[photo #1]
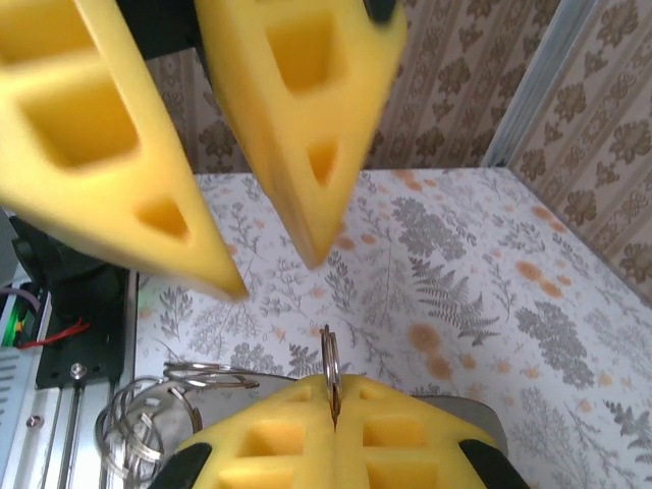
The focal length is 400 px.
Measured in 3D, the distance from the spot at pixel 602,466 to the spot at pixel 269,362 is 14.1 inches.
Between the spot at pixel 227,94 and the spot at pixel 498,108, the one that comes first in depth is the spot at pixel 227,94.
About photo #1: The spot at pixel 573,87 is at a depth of 28.5 inches.
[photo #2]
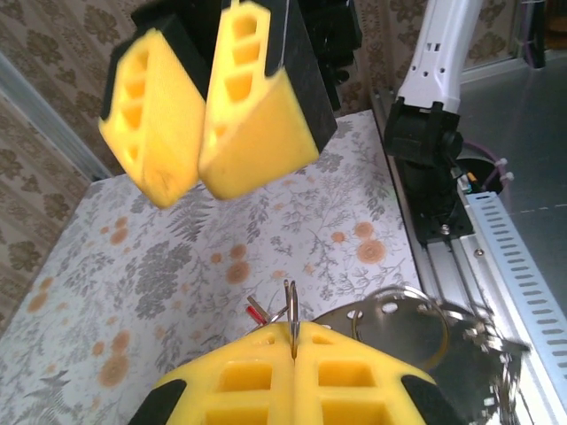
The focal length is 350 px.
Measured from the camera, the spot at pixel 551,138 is 20.3 inches away.
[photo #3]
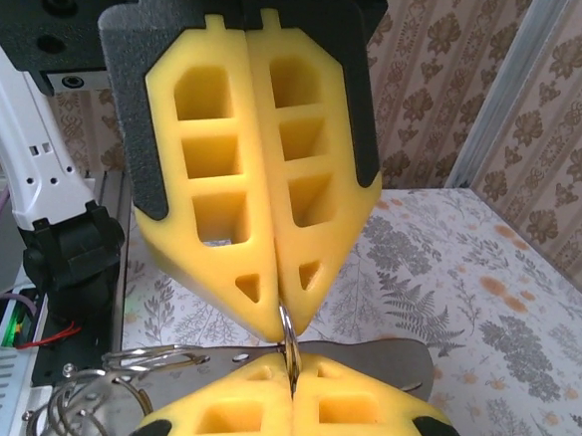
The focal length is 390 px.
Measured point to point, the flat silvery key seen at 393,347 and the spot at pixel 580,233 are 17.7 inches apart.
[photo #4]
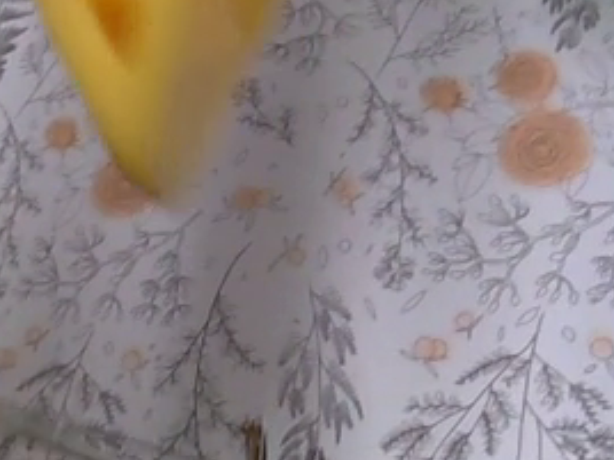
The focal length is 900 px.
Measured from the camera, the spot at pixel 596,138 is 16.1 inches away.
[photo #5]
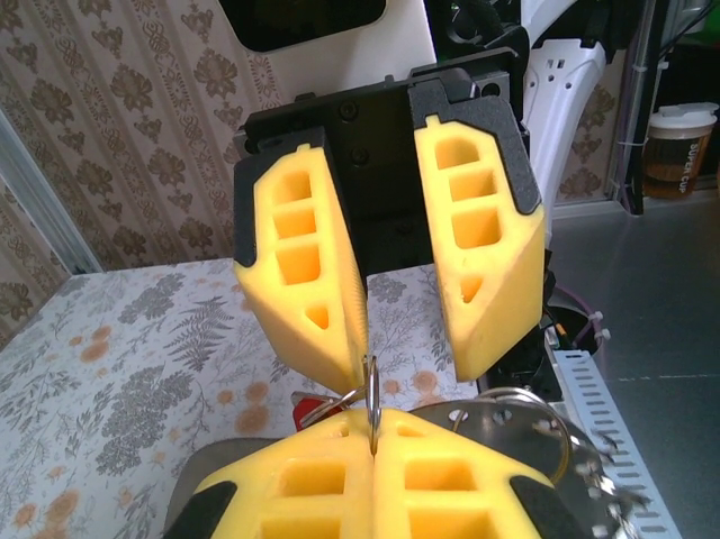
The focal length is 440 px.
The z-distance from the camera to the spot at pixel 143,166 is 30.1 inches.
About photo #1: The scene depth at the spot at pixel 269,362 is 16.7 inches.
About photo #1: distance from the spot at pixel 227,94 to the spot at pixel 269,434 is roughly 2.6 inches
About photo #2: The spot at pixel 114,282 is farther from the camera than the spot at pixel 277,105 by 19.9 inches.
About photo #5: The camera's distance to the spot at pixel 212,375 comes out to 22.2 inches.
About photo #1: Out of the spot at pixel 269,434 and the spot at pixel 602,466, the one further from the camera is the spot at pixel 602,466.
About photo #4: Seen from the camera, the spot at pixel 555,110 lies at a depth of 16.5 inches.
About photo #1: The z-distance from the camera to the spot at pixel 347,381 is 3.4 inches.
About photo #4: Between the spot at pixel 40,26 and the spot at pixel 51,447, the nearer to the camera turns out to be the spot at pixel 51,447.
